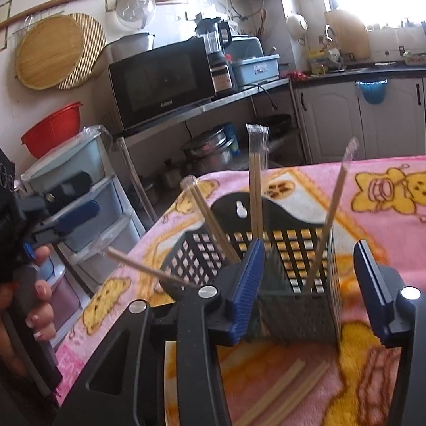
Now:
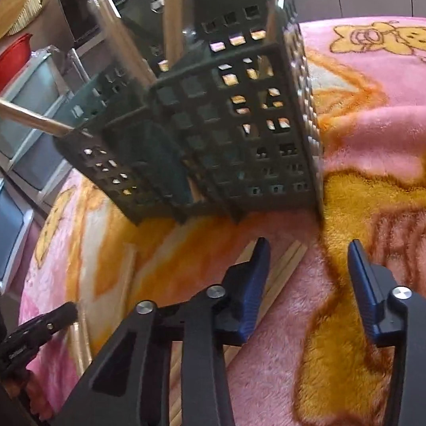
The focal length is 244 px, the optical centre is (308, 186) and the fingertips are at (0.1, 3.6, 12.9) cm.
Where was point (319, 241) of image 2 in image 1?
[336, 361]
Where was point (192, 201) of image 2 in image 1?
[261, 334]
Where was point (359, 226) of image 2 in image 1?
[359, 354]
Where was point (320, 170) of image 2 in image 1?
[339, 320]
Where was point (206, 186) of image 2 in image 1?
[274, 328]
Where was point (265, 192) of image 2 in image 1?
[308, 335]
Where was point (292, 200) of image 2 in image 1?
[323, 338]
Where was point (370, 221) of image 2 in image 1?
[366, 352]
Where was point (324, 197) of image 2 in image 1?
[341, 337]
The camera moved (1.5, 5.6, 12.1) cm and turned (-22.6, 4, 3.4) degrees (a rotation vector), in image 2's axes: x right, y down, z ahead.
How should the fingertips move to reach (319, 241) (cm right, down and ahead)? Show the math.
In image 1: (336, 361)
Lens distortion: too large to triangulate
Depth: about 14.1 cm
Right of the camera = (x - centre x) * depth / focal length = (319 - 308) * 14.1 / 244 = 0.6 cm
Down from the camera = (y - centre y) * depth / focal length = (241 - 186) * 14.1 / 244 = 3.2 cm
Offset = (right, down, depth) - fingertips = (0.6, 3.2, 14.1) - (0.1, 3.6, 12.9) = (0.5, -0.4, 1.2) cm
Between the fingers? maybe
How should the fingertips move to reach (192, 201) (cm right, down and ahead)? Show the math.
In image 1: (261, 334)
Lens distortion: large, but it has little effect on this depth
With the camera's turn undone = (261, 334) rotated by (22.6, -4, -3.4) degrees = (256, 227)
Disparity in x = 256 - 192 = 64 px
Pixels from centre = 256 - 308 = -52 px
Depth = (focal length * move right - pixels from centre * move ahead) / disparity = (244 * 1.5 - (-52) * 12.1) / 64 = (366 - (-629.2)) / 64 = 995.2 / 64 = 15.6 cm
Right of the camera: about -8.1 cm
Down from the camera: about 1.1 cm
Offset = (right, down, depth) - fingertips = (-8.1, 1.1, 15.6) - (0.1, 3.6, 12.9) = (-8.2, -2.5, 2.7) cm
Between the fingers? no
